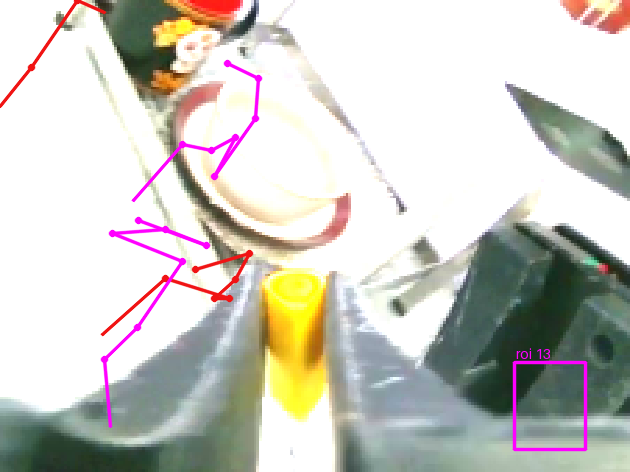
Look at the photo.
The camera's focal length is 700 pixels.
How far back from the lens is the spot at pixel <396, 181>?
92.6 centimetres

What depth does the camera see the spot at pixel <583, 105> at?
16.1 centimetres

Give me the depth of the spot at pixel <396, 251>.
47.4 centimetres

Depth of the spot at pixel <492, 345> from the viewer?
19.5 centimetres

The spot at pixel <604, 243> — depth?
19.6 centimetres

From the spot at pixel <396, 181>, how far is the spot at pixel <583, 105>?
76.7 centimetres

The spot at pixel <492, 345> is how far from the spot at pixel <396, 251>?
28.0 centimetres

